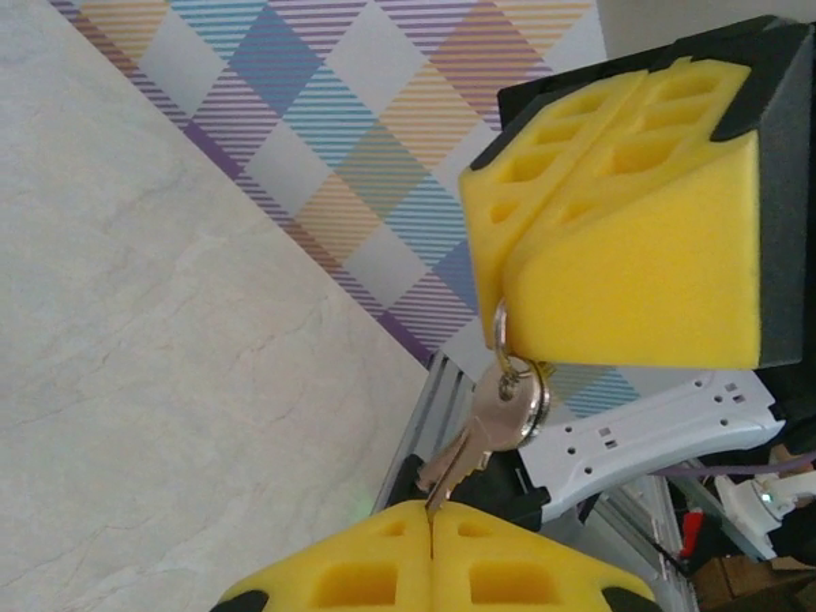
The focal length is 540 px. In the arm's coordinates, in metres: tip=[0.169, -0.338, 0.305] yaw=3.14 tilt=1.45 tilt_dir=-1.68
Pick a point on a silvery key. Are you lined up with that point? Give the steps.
Silvery key: at (484, 436)
Where the gripper would land if lowered vertically: (432, 531)
Gap right in the picture: about -0.013 m (measured in the arm's xy plane; from this camera angle, the point appears right of the landing spot)
Gap up in the picture: about -0.002 m
Picture right, in the arm's axes = (cos(yaw), sin(yaw)) = (cos(3.14), sin(3.14)) = (-1.000, 0.002)
Picture up, in the arm's axes = (-sin(yaw), cos(yaw)) = (-0.002, -1.000)
Move = gap right * picture right + gap up * picture up = -0.013 * (-1.000, 0.002) + (-0.002) * (-0.002, -1.000) = (0.013, 0.002) m
New position = tip + move = (0.169, -0.338) + (0.013, 0.002) = (0.182, -0.336) m
Length of the move = sqrt(0.013^2 + 0.002^2) = 0.013 m
Lined up (within 0.02 m)? 0.013 < 0.02, so yes
